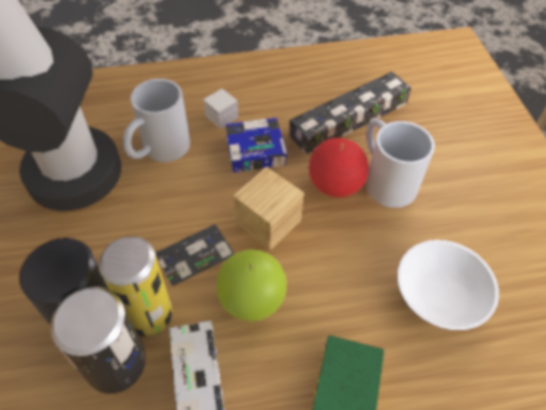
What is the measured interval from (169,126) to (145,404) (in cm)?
34.1

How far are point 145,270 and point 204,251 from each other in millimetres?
168

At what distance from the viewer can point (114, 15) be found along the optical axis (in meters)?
2.325

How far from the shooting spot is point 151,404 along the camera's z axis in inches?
21.96

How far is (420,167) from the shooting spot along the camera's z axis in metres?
0.646

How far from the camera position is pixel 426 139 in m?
0.668

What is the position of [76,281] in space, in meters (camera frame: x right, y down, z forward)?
(-0.192, 0.074, 0.516)

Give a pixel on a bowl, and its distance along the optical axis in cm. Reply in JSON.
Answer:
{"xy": [448, 284], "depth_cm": 63.9}

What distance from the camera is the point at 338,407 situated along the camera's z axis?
53.6 cm

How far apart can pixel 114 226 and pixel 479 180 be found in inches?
19.59

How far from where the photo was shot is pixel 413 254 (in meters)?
0.637

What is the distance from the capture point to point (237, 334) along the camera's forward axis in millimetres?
603

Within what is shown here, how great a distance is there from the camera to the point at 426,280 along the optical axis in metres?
0.642

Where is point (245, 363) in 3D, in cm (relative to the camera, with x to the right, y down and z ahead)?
(-3.1, 17.3, 58.4)
